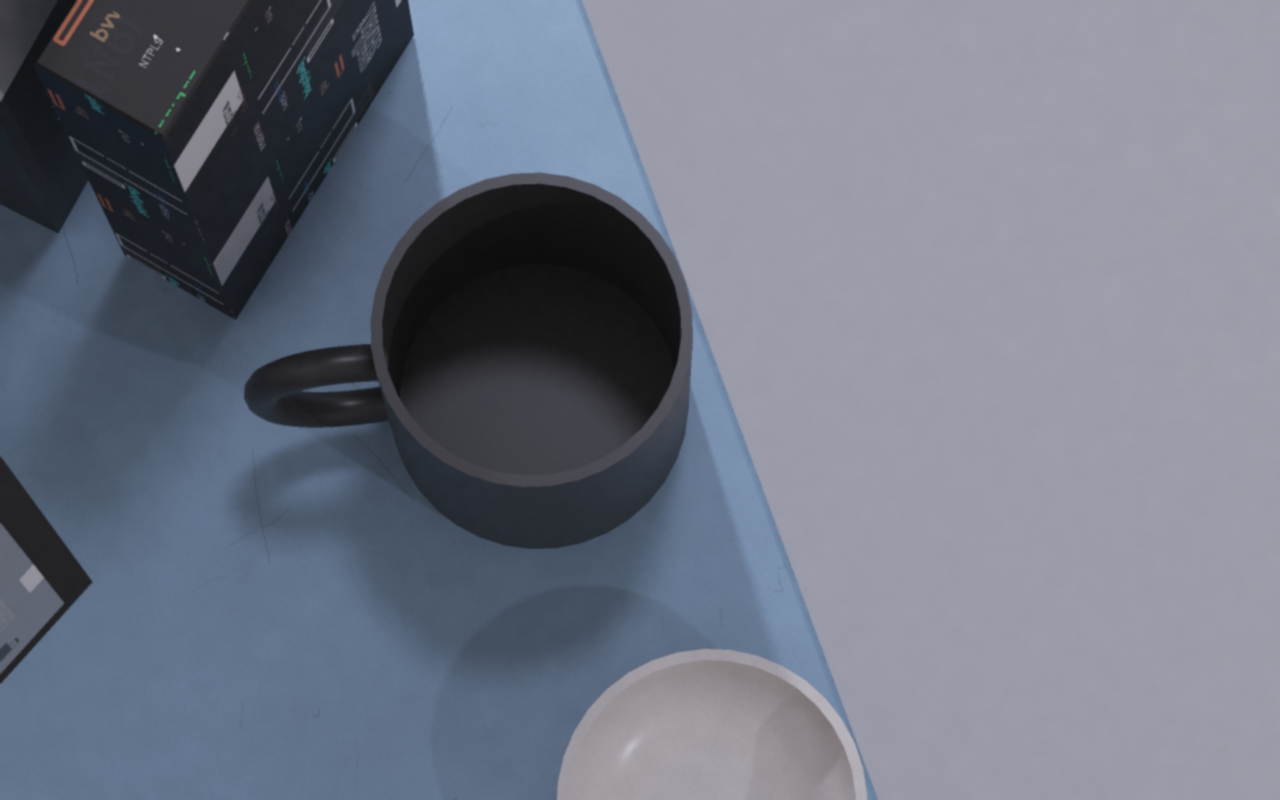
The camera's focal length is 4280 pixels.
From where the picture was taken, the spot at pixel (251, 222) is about 1153 mm away.
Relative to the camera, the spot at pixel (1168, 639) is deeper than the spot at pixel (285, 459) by 854 mm.
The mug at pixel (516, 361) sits 1196 mm from the camera.
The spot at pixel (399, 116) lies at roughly 1215 mm from the camera.
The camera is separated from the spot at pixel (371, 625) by 1185 mm.
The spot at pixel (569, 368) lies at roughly 1196 mm from the camera.
